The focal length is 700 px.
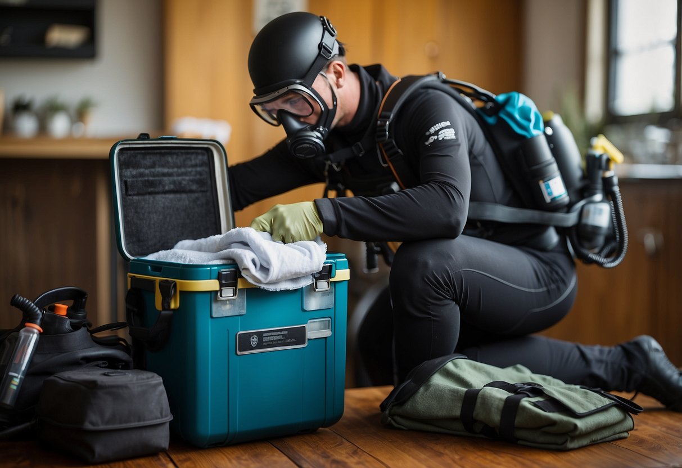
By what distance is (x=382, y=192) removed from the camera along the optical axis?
5.45 ft

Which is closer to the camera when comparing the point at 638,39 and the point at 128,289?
the point at 128,289

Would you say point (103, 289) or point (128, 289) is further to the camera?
point (103, 289)

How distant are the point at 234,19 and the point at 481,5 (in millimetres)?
1456

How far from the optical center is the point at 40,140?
287 cm

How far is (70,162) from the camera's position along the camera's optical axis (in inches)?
133

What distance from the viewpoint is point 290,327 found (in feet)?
4.36

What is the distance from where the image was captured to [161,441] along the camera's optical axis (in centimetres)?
120

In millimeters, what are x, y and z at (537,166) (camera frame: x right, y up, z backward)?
(462, 159, -1636)

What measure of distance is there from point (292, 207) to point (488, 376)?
0.54m

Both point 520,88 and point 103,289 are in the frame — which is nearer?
point 103,289

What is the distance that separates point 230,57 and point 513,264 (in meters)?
2.39

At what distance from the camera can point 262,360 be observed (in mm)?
1298

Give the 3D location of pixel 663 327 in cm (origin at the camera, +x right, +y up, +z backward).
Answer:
(121, -35, -262)

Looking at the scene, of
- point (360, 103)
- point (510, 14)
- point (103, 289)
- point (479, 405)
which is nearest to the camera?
point (479, 405)

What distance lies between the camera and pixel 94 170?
3.38 metres

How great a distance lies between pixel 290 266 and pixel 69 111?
2.73 meters

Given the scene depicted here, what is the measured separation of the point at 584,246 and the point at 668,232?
3.49ft

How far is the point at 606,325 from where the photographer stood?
9.01 feet

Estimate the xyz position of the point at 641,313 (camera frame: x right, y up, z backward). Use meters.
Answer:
(1.15, -0.30, -2.65)

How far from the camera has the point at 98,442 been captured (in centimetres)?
114

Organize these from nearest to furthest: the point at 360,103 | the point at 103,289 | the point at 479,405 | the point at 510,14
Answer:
the point at 479,405 → the point at 360,103 → the point at 103,289 → the point at 510,14

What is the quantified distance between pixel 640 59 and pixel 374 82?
2.45 m
